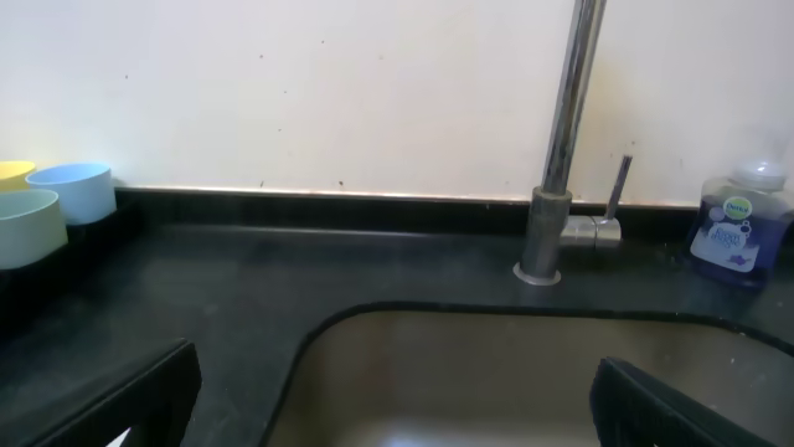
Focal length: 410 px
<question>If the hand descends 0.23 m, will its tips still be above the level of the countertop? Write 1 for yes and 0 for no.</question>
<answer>0.</answer>
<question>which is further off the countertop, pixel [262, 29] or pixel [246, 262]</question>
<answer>Pixel [262, 29] is higher.</answer>
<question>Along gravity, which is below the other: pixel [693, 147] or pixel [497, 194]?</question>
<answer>Pixel [497, 194] is lower.</answer>
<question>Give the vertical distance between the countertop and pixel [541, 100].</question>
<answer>Its height is 0.163 m.</answer>
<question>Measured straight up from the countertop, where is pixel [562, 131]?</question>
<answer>It's 0.154 m up.</answer>
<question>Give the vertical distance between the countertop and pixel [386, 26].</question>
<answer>It's 0.236 m up.</answer>
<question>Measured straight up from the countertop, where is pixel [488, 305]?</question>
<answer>It's 0.000 m up.</answer>
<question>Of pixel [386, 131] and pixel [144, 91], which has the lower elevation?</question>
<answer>It's pixel [386, 131].</answer>
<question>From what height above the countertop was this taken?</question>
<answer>It's 0.243 m up.</answer>
